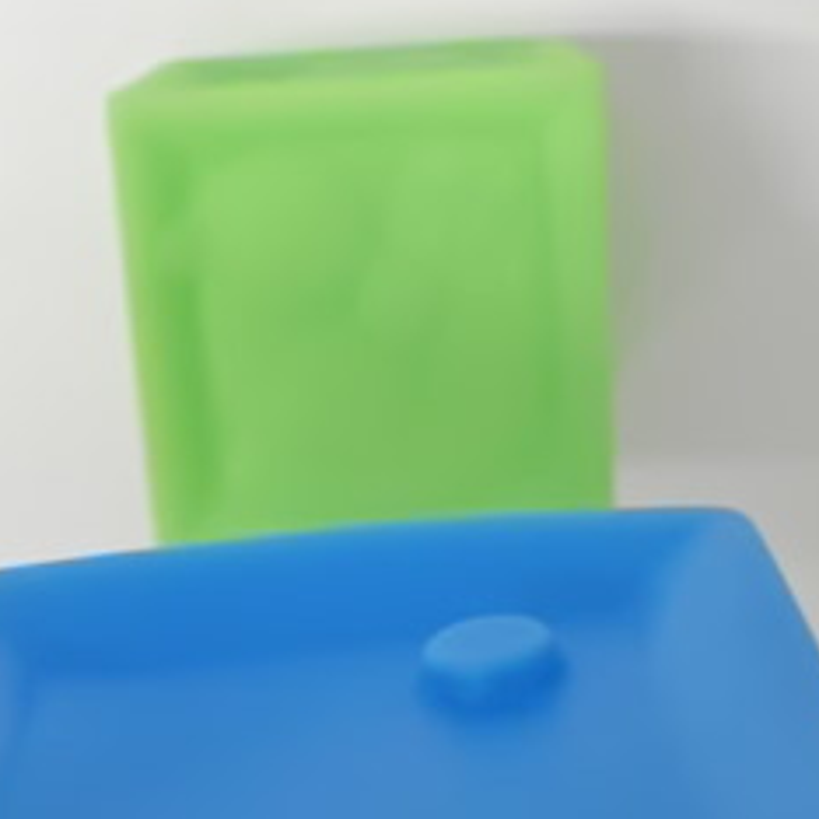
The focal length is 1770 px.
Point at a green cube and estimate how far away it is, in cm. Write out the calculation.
Pixel: (365, 236)
Edge pixels: (130, 306), (608, 266)
Size in the image = √((608 - 130)² + (306 - 266)²) = 480 px
Physical size ≈ 5.3 cm
Distance = focal length · physical size / size in the image = 1770 · 5.3 / 480 = 19.5 cm
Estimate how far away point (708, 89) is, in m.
0.236
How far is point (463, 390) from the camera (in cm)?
19.8
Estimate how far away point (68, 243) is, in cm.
24.3
